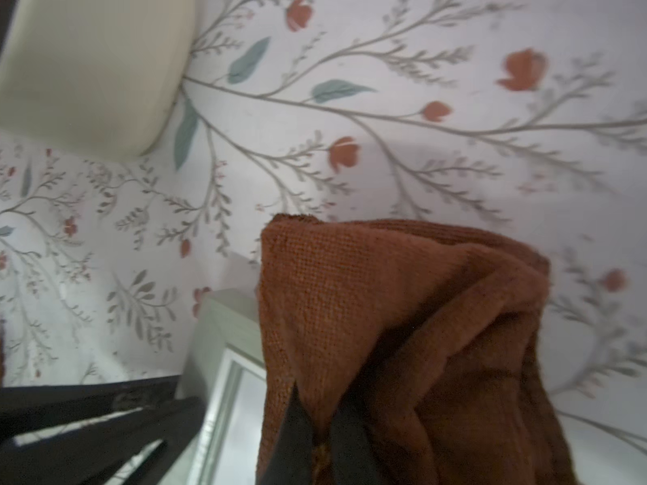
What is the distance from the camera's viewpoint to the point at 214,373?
12.9 centimetres

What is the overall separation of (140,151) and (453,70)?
0.571 ft

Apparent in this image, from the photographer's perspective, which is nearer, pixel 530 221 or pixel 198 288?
pixel 530 221

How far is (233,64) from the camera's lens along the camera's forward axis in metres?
0.150

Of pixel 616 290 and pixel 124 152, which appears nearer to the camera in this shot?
pixel 616 290

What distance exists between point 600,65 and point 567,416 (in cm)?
11.7

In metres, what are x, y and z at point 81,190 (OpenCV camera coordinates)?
(-0.173, -0.035, 0.191)

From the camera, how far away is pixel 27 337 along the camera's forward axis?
20.5cm

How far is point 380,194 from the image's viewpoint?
12.1 centimetres

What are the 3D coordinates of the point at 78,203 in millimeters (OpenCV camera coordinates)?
(-175, -26, 191)

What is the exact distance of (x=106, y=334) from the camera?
177 millimetres

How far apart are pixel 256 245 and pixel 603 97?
0.492 ft

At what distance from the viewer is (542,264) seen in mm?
98

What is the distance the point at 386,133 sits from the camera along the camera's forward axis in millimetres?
121

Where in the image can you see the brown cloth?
[398,336]

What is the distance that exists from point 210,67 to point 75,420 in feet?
0.555

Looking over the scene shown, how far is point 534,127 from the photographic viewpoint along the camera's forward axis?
0.103m

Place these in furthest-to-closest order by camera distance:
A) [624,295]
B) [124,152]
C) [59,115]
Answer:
[124,152] → [59,115] → [624,295]
